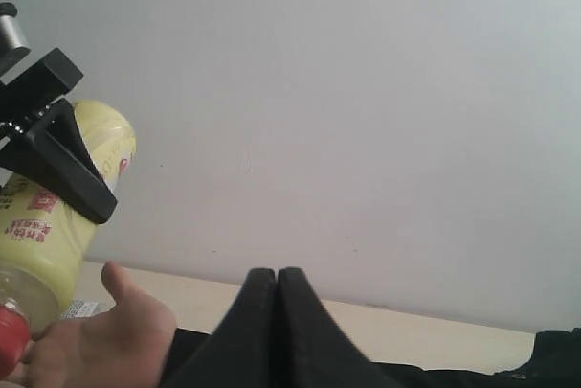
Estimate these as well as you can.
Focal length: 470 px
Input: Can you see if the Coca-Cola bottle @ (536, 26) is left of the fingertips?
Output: not in view
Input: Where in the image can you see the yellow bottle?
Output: (44, 228)
